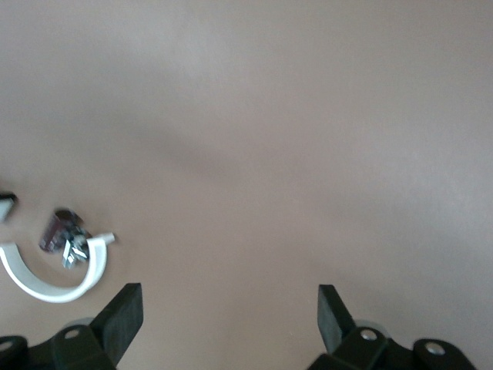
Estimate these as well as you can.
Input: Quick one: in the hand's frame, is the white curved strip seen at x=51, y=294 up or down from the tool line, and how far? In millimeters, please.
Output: down 123
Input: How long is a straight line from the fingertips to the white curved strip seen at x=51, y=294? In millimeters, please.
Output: 414
